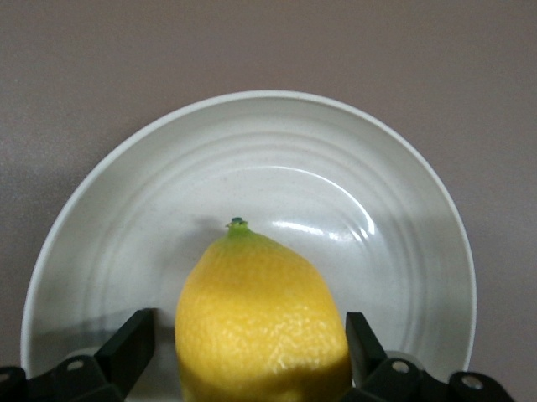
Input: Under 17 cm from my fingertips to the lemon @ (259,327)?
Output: yes
